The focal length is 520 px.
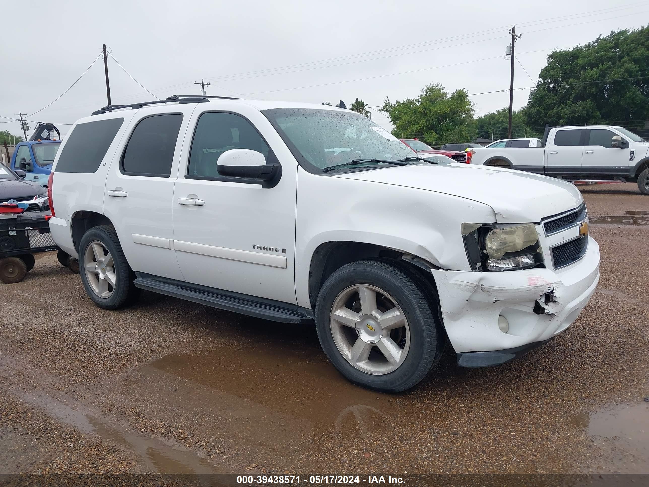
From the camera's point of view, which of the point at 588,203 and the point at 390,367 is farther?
the point at 588,203

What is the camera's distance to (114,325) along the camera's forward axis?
4.79 meters

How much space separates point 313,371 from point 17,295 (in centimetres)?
413

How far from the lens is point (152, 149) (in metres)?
4.55

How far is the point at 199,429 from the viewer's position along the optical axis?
9.75 ft

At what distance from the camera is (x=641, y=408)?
300 centimetres

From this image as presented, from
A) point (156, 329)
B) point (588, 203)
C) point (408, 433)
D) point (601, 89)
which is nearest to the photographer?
point (408, 433)

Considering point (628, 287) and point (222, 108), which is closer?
point (222, 108)

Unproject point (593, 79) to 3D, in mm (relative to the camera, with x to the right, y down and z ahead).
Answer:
(23399, -14254, 44938)

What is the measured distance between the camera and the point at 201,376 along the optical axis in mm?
3670

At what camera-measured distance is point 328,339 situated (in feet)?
11.2

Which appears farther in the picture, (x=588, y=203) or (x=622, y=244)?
(x=588, y=203)

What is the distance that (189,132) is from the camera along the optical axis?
167 inches

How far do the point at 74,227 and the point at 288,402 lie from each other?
133 inches

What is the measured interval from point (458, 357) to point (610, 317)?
2.23 metres

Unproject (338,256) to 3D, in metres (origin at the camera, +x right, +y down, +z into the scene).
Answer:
(0.10, 0.09, 3.60)

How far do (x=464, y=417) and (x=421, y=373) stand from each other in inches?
13.6

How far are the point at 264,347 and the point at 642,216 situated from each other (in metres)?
9.81

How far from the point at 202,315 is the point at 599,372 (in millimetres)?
3408

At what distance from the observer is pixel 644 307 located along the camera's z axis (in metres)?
4.70

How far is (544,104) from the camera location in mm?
48062

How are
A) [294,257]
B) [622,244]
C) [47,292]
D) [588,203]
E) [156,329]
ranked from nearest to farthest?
[294,257] < [156,329] < [47,292] < [622,244] < [588,203]

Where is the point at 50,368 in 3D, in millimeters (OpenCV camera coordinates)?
(-2052, 933, 3875)
